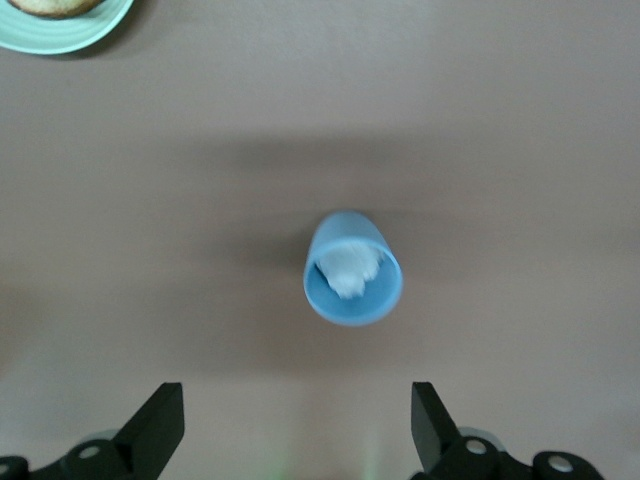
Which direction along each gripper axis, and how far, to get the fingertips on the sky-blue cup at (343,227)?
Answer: Right: 2.8 cm / up: 6.1 cm / forward: 19.0 cm.
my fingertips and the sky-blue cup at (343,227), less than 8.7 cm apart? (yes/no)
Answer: No.
